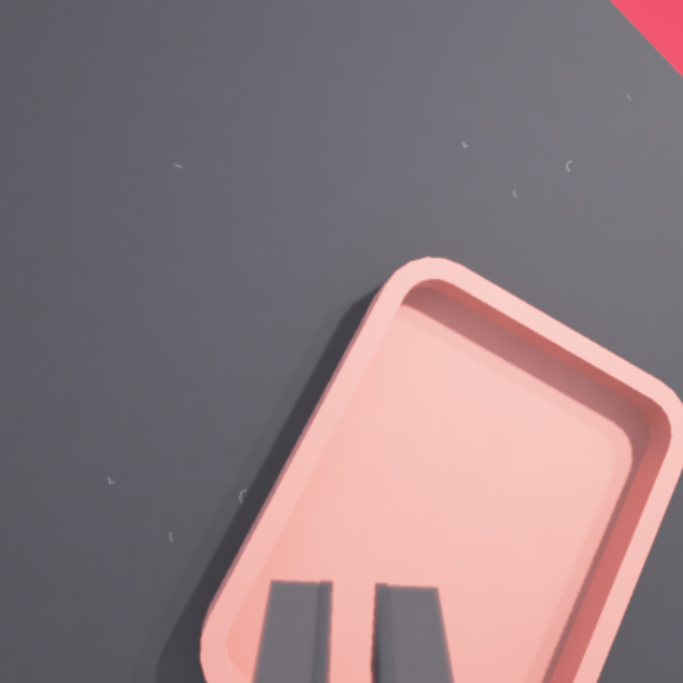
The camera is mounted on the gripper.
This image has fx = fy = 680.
(1) From the wrist camera, does the tray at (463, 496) show up left or right of the gripper?
Solution: right
(2) You're trying to reach the surface at (314, 512). Move left or right?
Solution: left
(3) What would it take, sideways and vertically, for the arm to point at the surface at (337, 196)? Use mm. A rough figure will do. Count right and up as positive.
Solution: -7, 52
(4) Side of the surface at (67, 360) with respect to the end effector: left or right?
Solution: left
(5) what's the forward distance to the tray from the fingertips along the gripper's axis
Use mm. A rough figure will do.
Solution: 118
